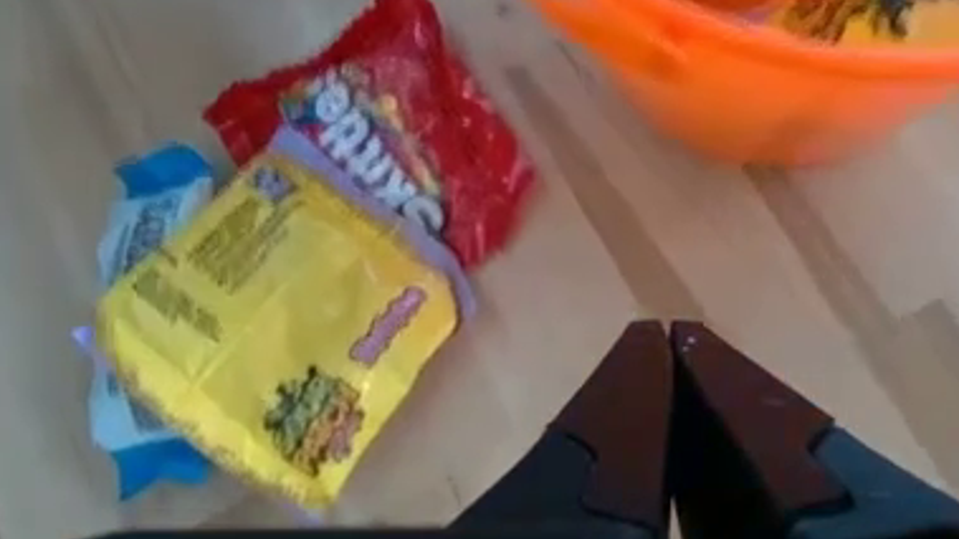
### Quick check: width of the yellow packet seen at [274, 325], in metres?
About 0.072m

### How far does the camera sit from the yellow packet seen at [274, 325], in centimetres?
About 20.2cm

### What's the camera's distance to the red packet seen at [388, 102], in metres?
About 0.225m

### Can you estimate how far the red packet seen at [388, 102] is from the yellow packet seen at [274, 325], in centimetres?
About 6.6cm

